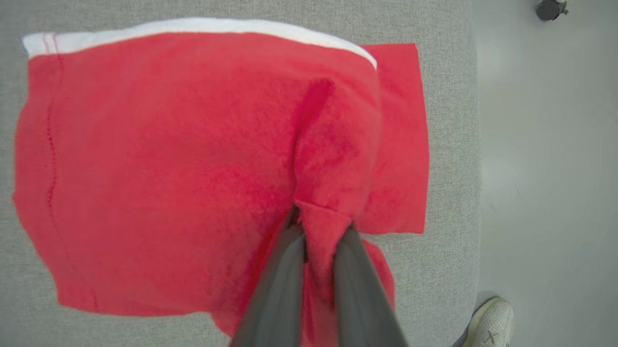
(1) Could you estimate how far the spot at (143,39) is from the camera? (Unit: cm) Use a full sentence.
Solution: From where the picture was taken, the spot at (143,39) is about 12.8 centimetres away.
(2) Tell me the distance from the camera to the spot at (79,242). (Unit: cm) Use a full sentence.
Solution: The image puts the spot at (79,242) at a depth of 12.7 centimetres.
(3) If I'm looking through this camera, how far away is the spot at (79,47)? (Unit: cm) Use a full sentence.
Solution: The distance from the camera to the spot at (79,47) comes out to 12.6 centimetres.
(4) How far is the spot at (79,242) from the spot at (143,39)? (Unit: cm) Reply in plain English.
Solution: Straight-line distance, the spot at (79,242) to the spot at (143,39): 11.8 centimetres.
